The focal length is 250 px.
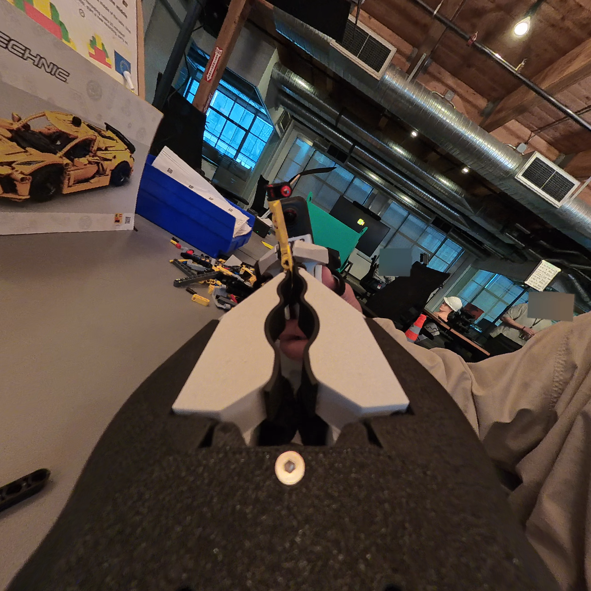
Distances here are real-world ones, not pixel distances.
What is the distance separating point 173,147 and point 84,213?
1200 millimetres

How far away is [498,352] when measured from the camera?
10.438ft

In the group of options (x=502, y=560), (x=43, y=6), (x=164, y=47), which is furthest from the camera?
(x=164, y=47)

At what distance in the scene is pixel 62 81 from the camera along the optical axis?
24.2 cm

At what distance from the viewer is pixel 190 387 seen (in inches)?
2.74

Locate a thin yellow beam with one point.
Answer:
(279, 227)

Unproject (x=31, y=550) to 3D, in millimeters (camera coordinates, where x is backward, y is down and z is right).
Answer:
(-106, 109, -113)

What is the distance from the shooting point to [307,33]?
2.872m

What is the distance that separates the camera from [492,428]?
1.101 feet

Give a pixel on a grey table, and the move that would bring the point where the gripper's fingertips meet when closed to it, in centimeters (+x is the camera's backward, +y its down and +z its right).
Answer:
(80, 319), offset (-6.6, 3.6, -19.0)

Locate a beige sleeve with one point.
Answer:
(511, 400)

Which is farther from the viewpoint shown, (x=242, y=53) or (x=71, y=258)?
(x=242, y=53)

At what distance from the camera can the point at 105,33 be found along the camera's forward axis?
0.324m

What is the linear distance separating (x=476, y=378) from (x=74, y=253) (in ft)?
1.888

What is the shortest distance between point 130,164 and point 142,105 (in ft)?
0.266

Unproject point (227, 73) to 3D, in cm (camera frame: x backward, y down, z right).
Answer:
(-470.2, -421.2, -128.1)

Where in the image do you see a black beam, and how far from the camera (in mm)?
[22, 486], 115 mm

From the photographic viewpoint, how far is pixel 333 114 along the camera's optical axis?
4685 millimetres

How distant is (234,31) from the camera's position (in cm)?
343.8

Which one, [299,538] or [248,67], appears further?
[248,67]

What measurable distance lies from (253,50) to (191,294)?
5.954 meters
